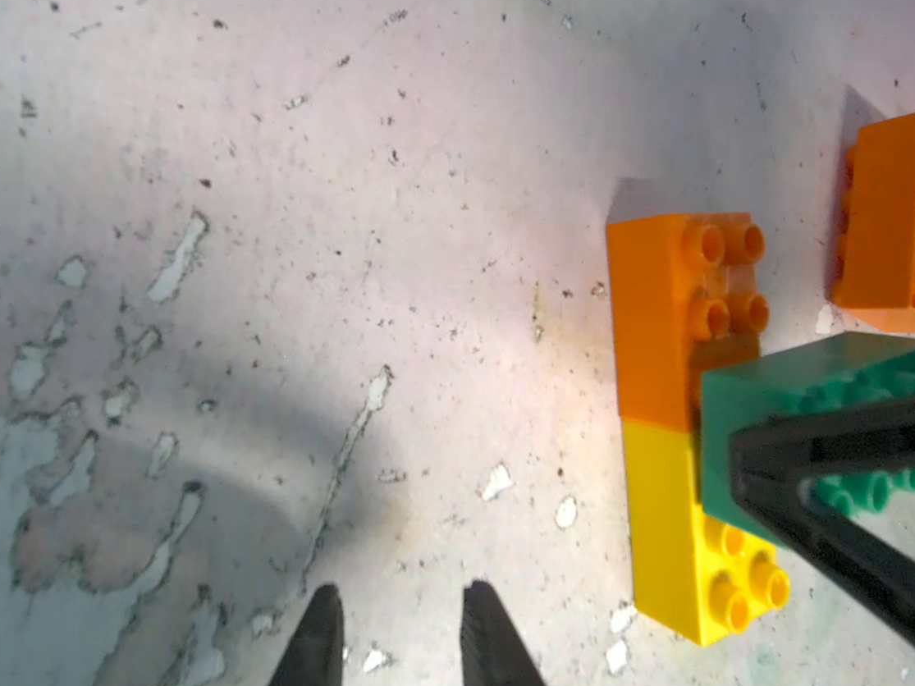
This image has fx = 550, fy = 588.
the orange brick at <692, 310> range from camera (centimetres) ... 12.8
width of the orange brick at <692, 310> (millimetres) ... 38
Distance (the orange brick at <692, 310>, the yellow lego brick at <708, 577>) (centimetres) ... 5.9
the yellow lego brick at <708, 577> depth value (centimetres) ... 13.1
